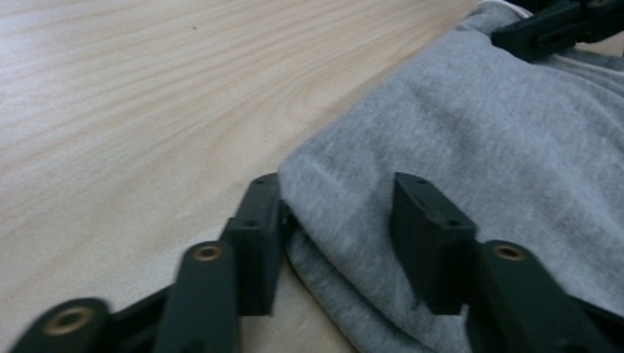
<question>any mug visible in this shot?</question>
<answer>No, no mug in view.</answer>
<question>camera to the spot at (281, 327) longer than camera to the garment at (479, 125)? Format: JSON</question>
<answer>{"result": false}</answer>
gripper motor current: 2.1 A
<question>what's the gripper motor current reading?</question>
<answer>2.1 A</answer>
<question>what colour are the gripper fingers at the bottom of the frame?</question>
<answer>The fingers are black.</answer>
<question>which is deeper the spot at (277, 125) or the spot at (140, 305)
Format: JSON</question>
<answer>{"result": "spot at (277, 125)"}</answer>
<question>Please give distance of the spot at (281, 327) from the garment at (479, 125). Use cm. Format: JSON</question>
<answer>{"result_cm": 11}</answer>
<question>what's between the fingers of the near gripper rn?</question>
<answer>It has the corner of a folded piece of fabric between its fingers.</answer>
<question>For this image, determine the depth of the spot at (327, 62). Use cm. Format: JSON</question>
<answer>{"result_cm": 18}</answer>
